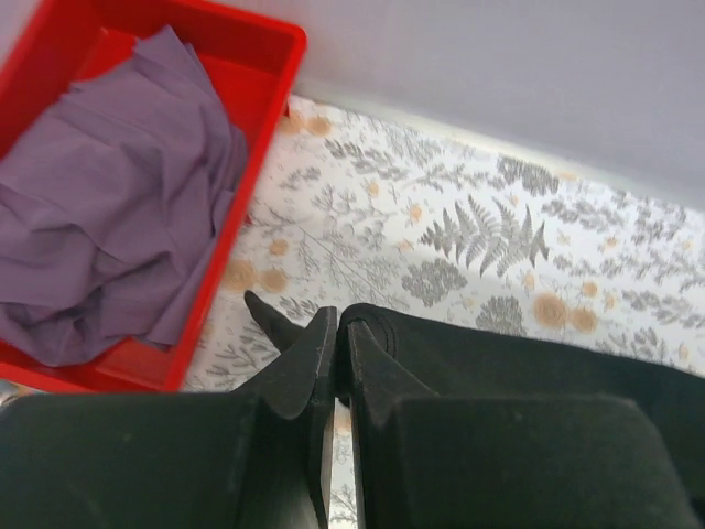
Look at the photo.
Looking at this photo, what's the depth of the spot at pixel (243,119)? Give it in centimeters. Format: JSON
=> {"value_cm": 52.5}
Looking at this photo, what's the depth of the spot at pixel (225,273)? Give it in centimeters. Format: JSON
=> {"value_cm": 48.3}
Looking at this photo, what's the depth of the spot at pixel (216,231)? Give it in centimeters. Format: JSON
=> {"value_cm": 41.7}
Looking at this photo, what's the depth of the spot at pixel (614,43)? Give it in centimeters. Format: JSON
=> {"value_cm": 39.1}
